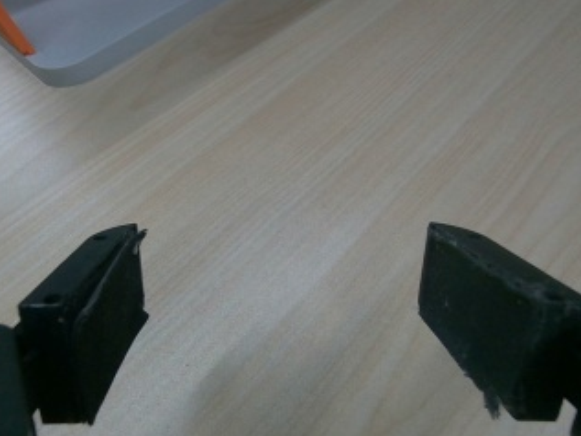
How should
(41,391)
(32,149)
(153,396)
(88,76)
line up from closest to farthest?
(41,391) → (153,396) → (32,149) → (88,76)

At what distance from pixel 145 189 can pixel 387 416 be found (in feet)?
0.417

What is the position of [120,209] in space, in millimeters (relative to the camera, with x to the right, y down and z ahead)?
(-73, -4, 165)

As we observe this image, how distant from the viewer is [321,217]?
161 mm

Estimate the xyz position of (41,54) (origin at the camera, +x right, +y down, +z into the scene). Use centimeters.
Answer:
(-14.6, -9.7, 21.9)

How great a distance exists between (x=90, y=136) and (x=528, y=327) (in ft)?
0.635

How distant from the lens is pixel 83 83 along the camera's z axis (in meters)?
0.214

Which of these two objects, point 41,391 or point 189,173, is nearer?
point 41,391

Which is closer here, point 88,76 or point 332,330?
point 332,330

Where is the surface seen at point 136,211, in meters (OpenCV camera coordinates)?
(-0.066, -0.003, 0.164)

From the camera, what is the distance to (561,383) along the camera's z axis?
71mm

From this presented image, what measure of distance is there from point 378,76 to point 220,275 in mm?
134

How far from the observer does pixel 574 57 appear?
0.212m

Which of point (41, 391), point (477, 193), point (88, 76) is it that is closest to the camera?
point (41, 391)

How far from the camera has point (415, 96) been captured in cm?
20.0

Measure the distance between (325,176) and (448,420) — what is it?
0.321 feet

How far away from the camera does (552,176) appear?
0.170 meters

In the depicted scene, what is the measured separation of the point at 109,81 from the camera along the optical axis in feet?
0.704

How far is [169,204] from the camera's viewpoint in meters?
0.166

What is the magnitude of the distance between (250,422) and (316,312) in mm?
41

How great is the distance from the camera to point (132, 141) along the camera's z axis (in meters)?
0.187

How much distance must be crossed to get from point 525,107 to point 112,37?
22.4 centimetres

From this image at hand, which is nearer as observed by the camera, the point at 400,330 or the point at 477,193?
the point at 400,330
